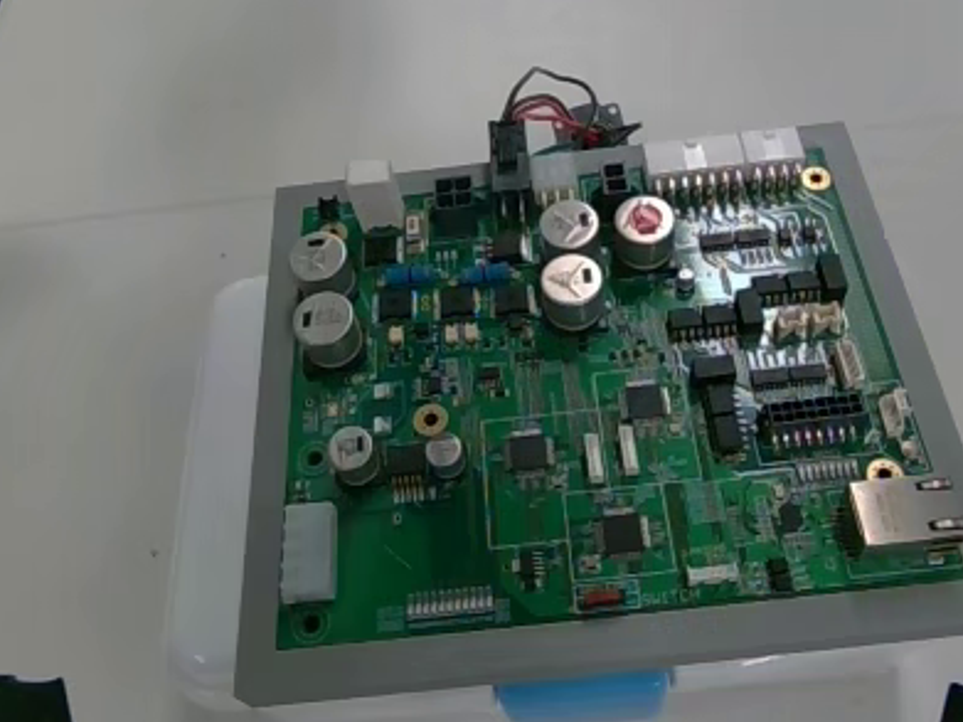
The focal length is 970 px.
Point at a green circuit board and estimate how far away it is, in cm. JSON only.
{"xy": [663, 449], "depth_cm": 26.2}
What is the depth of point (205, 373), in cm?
33.0
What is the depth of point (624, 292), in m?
0.292
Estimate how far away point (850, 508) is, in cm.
23.8
